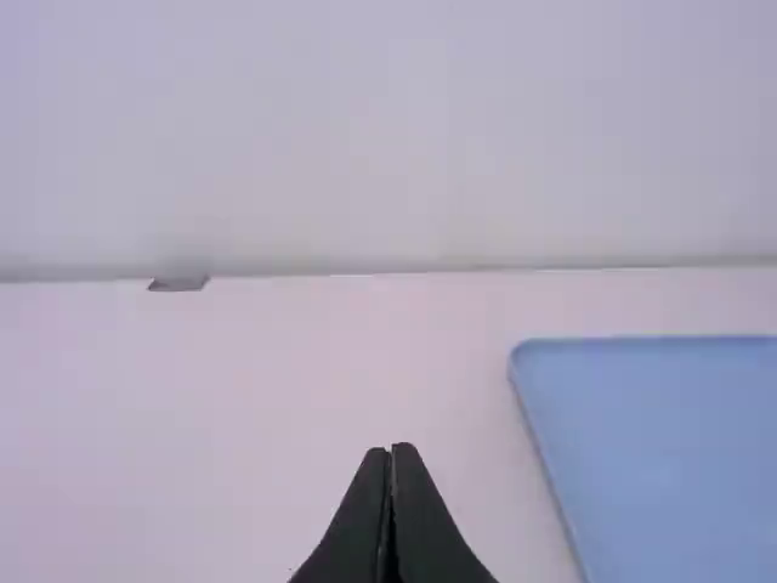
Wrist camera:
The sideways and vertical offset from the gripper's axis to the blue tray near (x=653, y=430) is 7.7 inches right and 6.7 inches down.
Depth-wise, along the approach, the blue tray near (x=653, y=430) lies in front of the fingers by 8.0 inches.
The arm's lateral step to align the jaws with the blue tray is 7.7 inches right.
